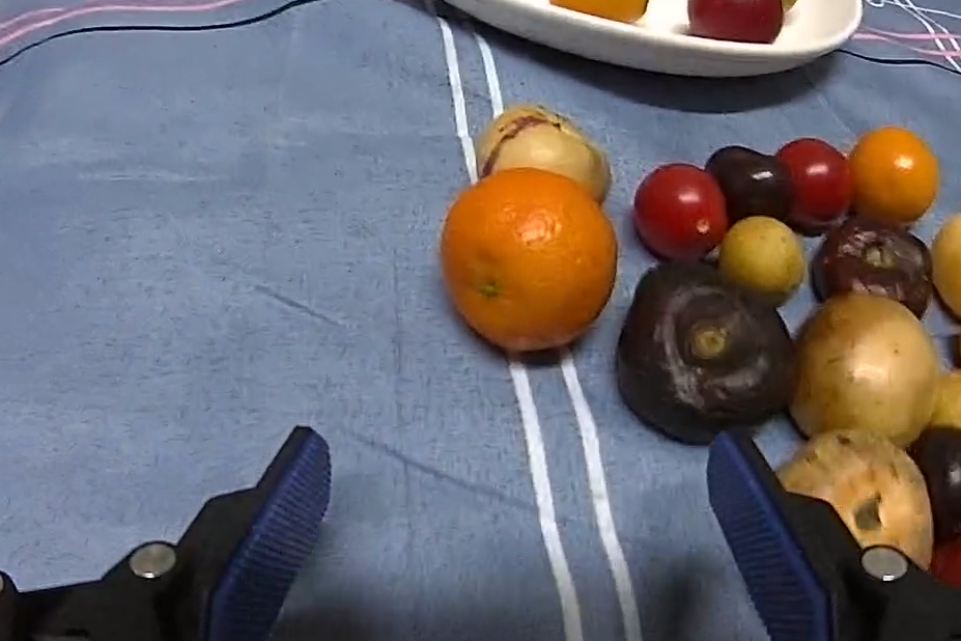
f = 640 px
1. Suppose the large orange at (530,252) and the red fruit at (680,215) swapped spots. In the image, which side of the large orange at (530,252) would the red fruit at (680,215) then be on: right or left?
left
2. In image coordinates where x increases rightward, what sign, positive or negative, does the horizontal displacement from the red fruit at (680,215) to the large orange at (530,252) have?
negative
